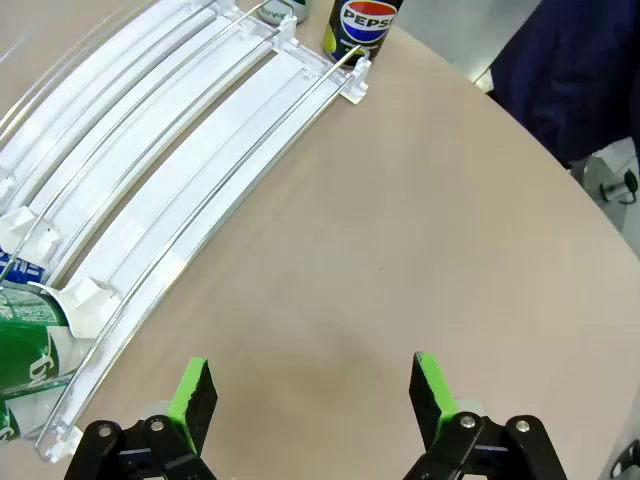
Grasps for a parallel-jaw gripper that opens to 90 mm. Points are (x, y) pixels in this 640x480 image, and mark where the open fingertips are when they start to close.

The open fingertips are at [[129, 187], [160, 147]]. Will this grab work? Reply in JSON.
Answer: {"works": false, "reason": "too_narrow"}

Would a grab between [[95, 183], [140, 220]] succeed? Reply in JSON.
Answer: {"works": false, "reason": "misses"}

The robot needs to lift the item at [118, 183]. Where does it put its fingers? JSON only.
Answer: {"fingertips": [[144, 145], [167, 163]]}

